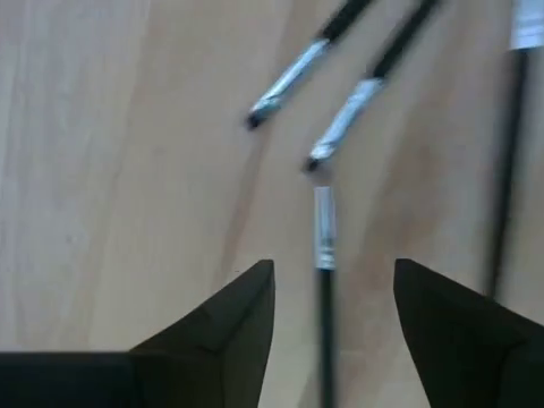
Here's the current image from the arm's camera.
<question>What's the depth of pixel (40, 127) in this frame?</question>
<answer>14 cm.</answer>
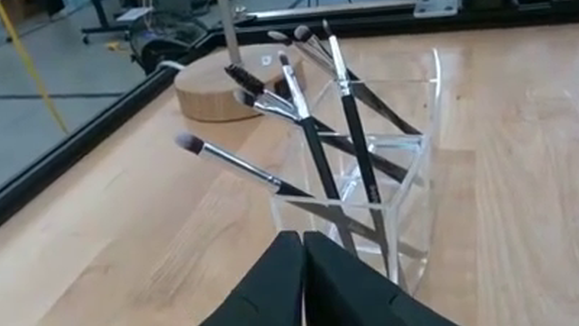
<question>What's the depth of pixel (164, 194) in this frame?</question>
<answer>36 cm.</answer>
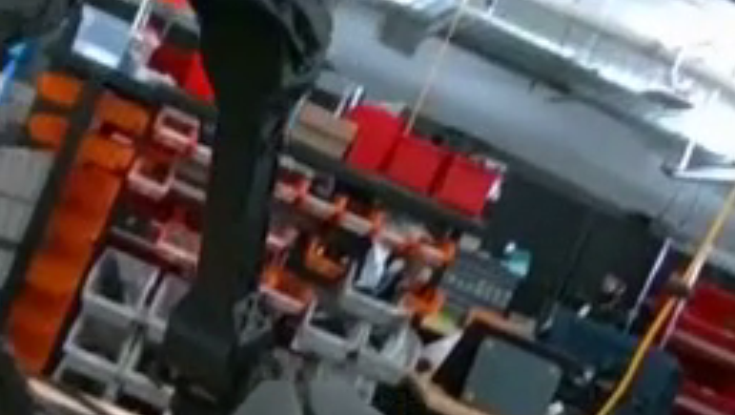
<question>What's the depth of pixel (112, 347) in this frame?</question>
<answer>232 cm.</answer>
